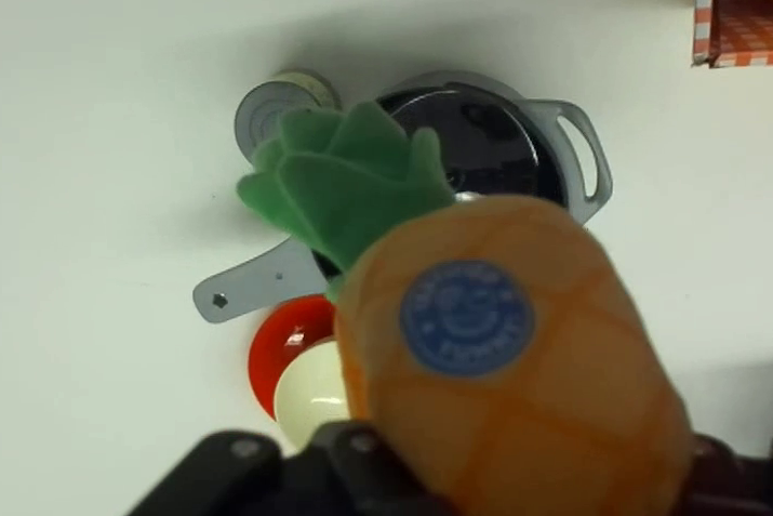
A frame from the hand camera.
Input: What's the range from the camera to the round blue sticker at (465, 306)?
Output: Approximately 13.0 centimetres
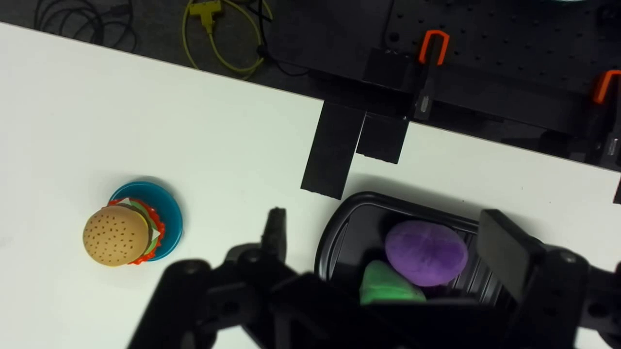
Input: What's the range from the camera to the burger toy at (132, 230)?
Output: Approximately 39.3 centimetres
